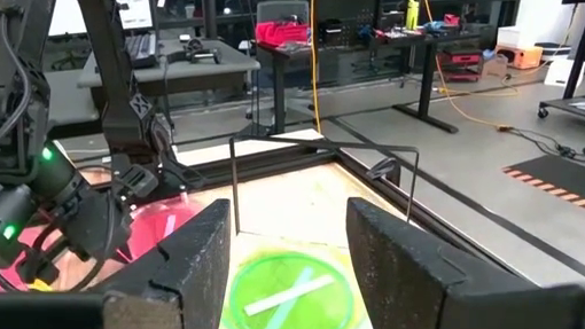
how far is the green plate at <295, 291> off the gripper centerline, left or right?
Right by 28 mm.

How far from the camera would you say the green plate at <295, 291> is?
376 mm.

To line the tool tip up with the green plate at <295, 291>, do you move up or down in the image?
Down.

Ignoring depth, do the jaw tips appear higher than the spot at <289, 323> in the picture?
Yes.

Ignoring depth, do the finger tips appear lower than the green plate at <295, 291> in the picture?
No.

